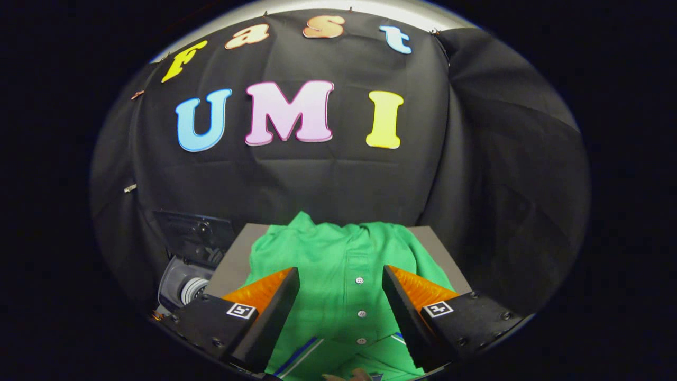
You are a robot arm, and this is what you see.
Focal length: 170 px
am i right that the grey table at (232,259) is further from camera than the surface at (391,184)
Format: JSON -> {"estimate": false}
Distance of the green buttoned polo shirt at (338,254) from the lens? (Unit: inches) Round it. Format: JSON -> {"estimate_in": 9}
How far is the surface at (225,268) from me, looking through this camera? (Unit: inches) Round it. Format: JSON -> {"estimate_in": 8}
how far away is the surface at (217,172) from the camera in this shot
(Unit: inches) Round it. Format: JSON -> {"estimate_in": 25}
